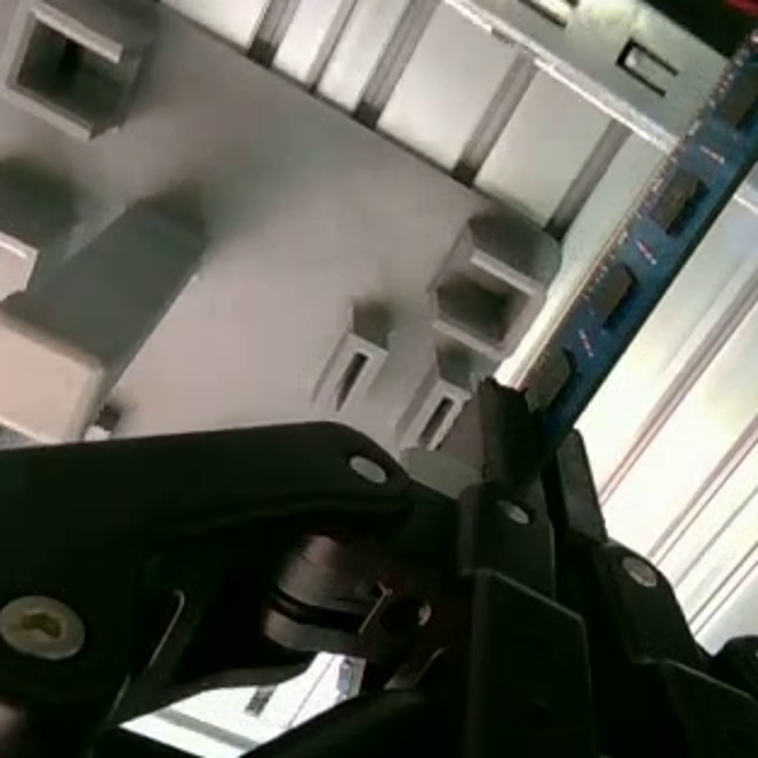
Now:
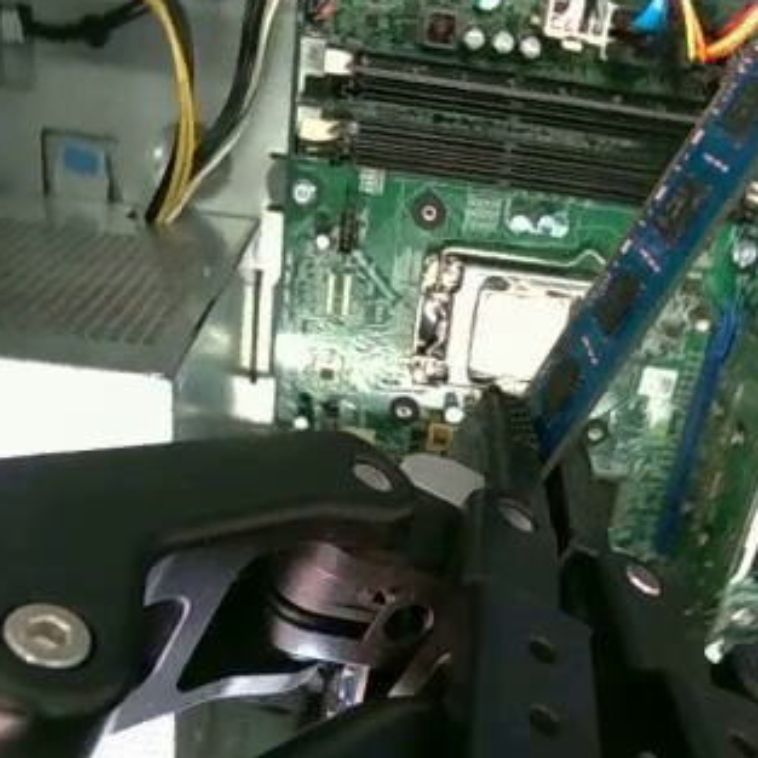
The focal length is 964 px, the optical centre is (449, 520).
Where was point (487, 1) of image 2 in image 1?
out of view
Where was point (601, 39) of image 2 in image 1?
out of view
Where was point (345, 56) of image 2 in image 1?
out of view
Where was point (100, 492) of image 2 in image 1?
on the gripper
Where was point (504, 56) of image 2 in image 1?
out of view
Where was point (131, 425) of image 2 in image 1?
out of view
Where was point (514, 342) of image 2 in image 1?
out of view
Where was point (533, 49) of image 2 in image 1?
out of view
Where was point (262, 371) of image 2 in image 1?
out of view
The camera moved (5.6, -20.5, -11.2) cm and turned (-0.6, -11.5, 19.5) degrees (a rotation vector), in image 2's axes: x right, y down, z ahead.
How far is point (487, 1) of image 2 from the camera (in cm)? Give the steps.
Match in image 1: out of view, so can't triangulate
Estimated depth ≈ 29.2 cm
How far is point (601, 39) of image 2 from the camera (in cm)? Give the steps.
Match in image 1: out of view, so can't triangulate
Estimated depth ≈ 28.5 cm
